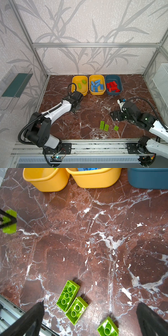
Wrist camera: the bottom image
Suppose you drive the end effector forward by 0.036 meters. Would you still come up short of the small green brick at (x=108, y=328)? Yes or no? yes
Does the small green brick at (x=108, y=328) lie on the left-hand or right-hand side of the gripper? The small green brick at (x=108, y=328)? right.
